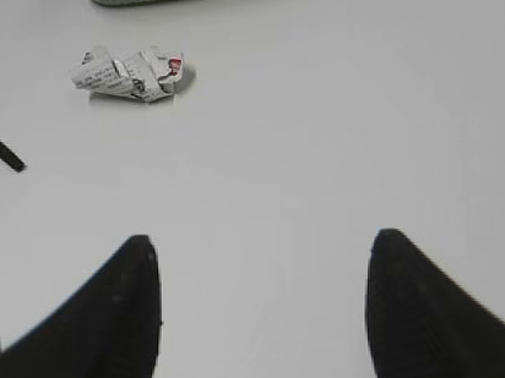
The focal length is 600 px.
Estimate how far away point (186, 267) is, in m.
0.360
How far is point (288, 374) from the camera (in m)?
0.318
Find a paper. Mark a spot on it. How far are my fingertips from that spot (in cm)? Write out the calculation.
Where the fingertips would meet: pixel (264, 281), depth: about 12.1 cm
Paper: pixel (130, 74), depth: about 43.3 cm
Forward = object depth - fingertip depth = 43.3 - 12.1 = 31.2 cm
Right of the fingertips: about -10.0 cm
Down from the fingertips: about -8.4 cm
Total distance = sqrt(forward^2 + right^2 + down^2) = sqrt(31.2^2 + (-10.0)^2 + (-8.4)^2) = 33.8 cm
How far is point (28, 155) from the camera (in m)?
0.422
